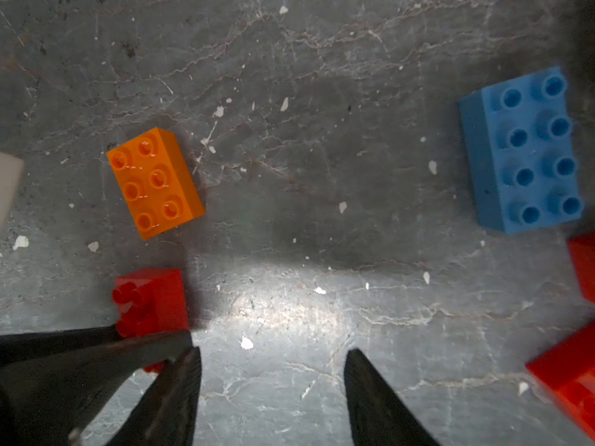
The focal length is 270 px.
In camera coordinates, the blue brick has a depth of 119 mm.
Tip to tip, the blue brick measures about 63 mm.
